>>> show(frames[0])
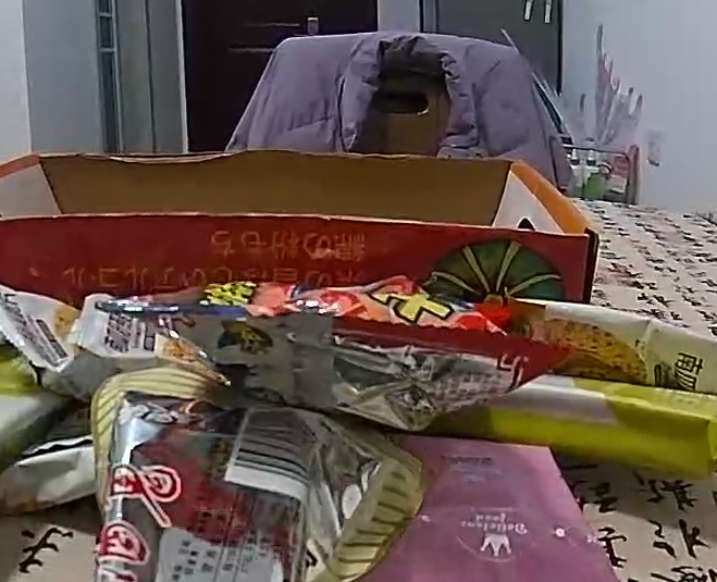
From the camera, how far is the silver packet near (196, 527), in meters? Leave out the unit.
0.14
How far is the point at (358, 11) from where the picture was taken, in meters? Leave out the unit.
4.66
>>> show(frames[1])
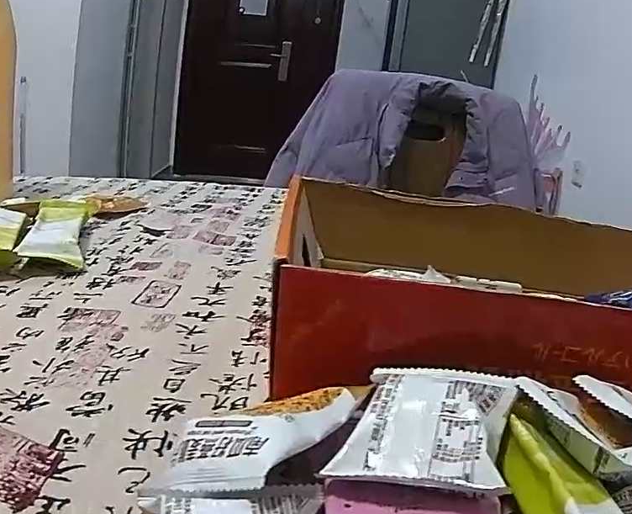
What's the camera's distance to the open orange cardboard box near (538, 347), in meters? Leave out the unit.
0.27
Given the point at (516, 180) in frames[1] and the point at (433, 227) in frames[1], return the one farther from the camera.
point at (516, 180) in frames[1]
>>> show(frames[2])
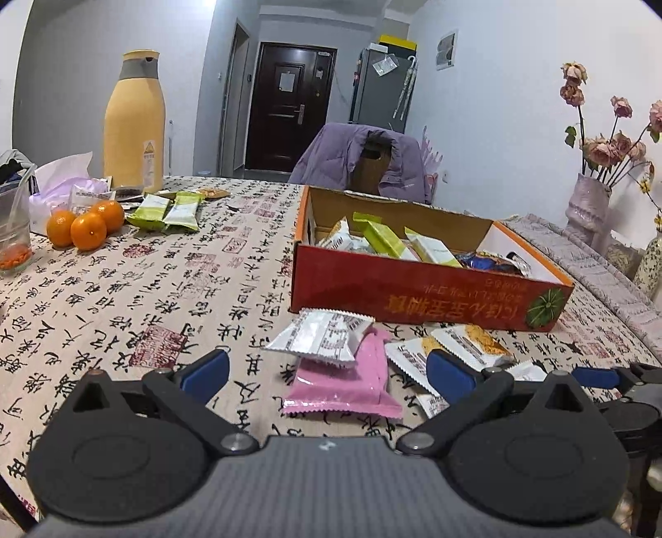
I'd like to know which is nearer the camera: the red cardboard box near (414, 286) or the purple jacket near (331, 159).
red cardboard box
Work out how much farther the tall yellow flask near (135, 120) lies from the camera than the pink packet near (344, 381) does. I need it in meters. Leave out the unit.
0.25
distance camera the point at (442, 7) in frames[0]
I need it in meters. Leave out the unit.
3.07
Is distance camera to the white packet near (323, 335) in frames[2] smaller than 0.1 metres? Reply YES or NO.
NO.
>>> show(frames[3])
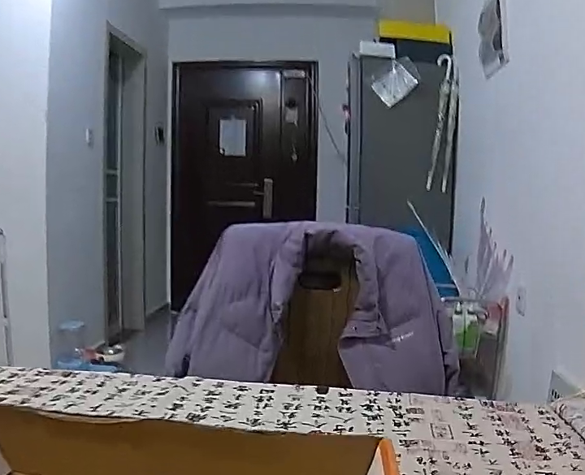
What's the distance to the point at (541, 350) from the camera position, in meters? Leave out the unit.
1.65
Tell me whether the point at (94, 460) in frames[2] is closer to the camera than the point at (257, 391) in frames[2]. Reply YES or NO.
YES.
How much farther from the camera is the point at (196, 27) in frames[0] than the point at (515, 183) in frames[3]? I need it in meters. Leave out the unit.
2.66
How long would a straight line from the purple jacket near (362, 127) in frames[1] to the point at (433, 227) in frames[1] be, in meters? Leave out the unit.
0.86
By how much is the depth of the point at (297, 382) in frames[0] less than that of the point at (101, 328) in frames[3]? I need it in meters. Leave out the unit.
3.34
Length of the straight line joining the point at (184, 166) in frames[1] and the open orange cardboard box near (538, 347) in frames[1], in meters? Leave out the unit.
4.74
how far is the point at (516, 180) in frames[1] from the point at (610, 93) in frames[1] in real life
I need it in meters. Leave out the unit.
0.78
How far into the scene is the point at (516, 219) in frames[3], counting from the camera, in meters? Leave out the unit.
2.01
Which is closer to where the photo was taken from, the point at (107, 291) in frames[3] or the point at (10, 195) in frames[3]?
point at (10, 195) in frames[3]
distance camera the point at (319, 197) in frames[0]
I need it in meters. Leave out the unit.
0.52
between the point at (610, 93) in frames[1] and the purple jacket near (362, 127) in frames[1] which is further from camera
point at (610, 93) in frames[1]
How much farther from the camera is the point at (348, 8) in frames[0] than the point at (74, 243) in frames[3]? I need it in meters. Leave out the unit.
1.56
